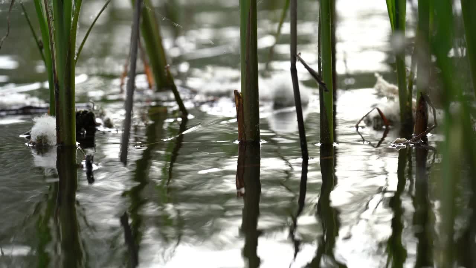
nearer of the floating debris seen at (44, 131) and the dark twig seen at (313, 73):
the dark twig
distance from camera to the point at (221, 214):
21.6 in
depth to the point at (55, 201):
22.7 in
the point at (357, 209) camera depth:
21.7 in
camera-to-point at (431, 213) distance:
21.3 in
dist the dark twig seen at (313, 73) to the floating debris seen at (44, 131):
10.3 in
